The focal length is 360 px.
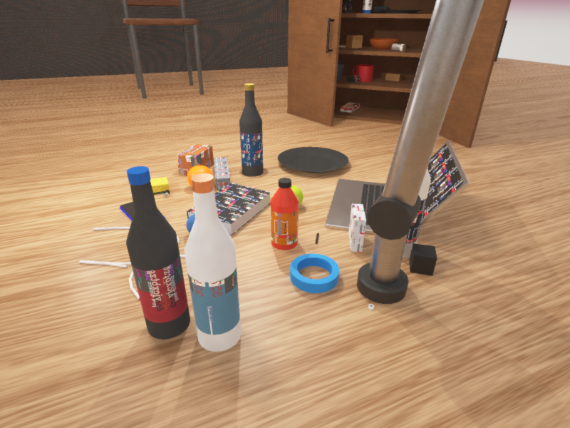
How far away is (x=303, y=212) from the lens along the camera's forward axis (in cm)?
102.6

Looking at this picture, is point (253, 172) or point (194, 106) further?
point (194, 106)

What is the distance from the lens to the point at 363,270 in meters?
0.741

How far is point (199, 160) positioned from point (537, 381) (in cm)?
107.0

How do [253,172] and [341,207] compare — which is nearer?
[341,207]

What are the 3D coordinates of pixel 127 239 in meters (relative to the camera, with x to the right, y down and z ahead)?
(-0.240, 0.039, 0.547)

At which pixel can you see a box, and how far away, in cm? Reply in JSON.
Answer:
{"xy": [194, 158], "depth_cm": 121.0}

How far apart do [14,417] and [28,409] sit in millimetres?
16

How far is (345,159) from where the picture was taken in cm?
134.6

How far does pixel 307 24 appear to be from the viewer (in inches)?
67.94

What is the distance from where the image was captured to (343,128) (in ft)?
5.854

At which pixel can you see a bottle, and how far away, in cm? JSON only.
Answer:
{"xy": [156, 262], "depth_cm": 54.7}

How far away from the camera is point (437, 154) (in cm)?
107.5

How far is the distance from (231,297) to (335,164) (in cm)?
88.2

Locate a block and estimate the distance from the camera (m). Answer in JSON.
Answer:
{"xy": [422, 259], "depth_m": 0.770}

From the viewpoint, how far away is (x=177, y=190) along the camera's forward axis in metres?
1.151

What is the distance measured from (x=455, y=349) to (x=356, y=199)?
547 mm

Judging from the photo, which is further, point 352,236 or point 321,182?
point 321,182

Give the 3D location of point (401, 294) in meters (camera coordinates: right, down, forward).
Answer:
(0.228, 0.158, 0.701)

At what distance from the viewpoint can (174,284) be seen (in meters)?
0.585
